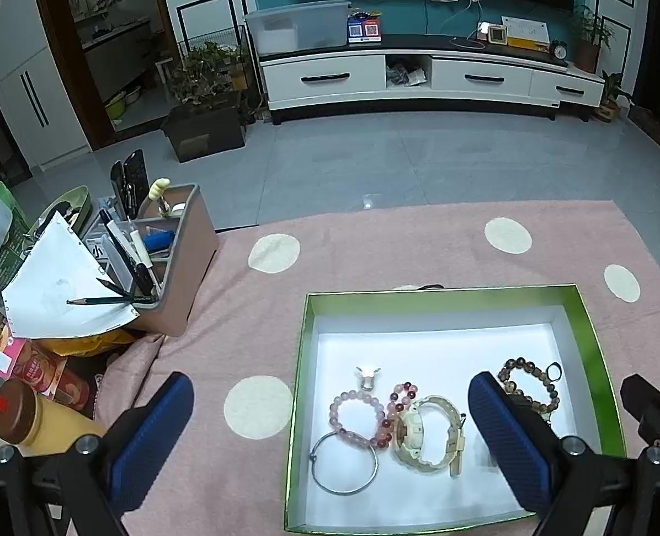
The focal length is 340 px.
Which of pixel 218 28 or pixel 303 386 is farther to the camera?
pixel 218 28

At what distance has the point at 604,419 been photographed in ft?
0.67

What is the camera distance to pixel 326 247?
44.5 centimetres

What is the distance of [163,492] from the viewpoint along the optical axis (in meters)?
0.25

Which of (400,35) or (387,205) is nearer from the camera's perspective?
(387,205)

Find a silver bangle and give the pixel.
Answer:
(344,461)

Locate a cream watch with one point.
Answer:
[426, 438]

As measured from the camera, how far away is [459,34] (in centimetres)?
153.1

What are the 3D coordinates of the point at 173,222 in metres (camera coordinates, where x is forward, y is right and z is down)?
(0.382, -0.192, -0.057)

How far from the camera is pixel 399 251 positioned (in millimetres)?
430

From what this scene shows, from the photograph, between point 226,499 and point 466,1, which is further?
point 466,1

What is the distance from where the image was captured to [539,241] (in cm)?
41.9

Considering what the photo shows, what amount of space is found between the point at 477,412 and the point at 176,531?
1.018 feet

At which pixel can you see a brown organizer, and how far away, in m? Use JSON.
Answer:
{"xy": [175, 264], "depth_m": 0.361}

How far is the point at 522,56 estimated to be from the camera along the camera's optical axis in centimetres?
134.6

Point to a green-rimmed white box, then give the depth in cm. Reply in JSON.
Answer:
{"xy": [600, 369], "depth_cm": 22.4}

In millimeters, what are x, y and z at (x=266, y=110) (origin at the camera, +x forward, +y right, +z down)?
(1721, -349, -877)

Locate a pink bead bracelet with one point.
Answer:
(357, 416)

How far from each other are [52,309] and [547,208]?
27.21 inches

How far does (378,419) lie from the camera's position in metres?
0.29

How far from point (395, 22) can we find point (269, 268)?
1.81 m

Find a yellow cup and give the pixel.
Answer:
(37,419)

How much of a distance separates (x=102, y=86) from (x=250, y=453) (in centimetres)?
312.4
